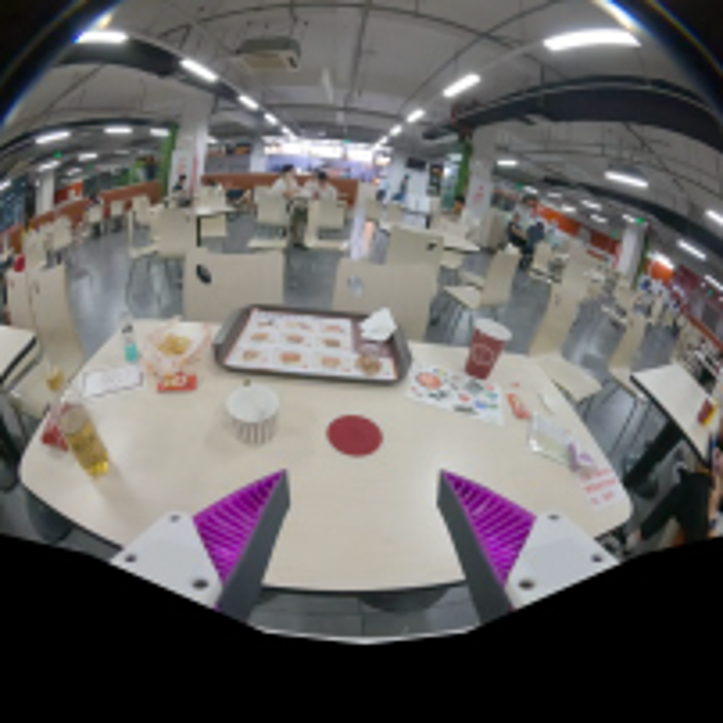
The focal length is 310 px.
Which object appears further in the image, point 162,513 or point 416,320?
point 416,320

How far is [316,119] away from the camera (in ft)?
19.097

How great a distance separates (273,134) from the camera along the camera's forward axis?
5.921 meters

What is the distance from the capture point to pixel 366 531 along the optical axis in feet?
1.178

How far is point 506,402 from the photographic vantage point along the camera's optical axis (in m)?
0.642

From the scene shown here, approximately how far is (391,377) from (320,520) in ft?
1.152

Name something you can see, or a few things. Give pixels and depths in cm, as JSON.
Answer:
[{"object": "tray", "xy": [313, 341], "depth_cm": 71.7}, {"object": "white cup", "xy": [252, 413], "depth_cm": 45.5}, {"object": "red coaster", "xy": [356, 431], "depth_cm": 51.2}, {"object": "pale round table", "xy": [395, 499], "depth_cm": 40.9}, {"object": "red cup", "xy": [488, 348], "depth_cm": 64.9}]

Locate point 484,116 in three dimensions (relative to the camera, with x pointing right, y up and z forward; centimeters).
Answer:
(218.4, 438.7, 390.8)

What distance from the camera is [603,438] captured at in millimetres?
1736

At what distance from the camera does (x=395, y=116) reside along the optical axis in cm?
574.9

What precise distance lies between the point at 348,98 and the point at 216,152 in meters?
3.402

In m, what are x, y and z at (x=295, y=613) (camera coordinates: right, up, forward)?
(-0.227, -0.848, 0.767)

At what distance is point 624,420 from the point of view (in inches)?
76.31

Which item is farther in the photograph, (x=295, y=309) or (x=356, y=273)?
(x=356, y=273)

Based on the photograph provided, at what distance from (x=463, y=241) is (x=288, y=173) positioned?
293.5 cm

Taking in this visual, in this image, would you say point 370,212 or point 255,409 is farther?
point 370,212

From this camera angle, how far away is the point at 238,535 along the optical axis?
89 mm

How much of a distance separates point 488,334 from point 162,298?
10.046 feet
